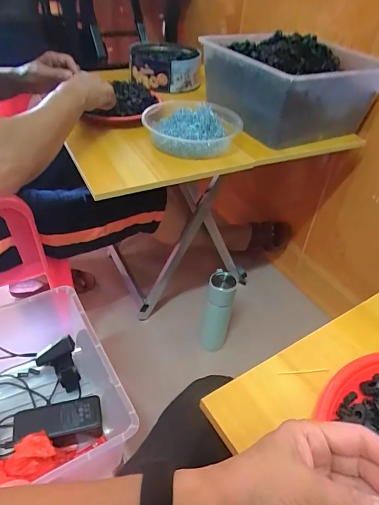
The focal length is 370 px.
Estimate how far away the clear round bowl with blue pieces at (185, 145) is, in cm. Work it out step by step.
Endpoints: (142, 124), (243, 124)
True span ≈ 20.1 cm
Span in the image = 243 - 142 = 101 px
Depth = focal length · true span / span in the image = 370 · 20.1 / 101 = 73.6 cm
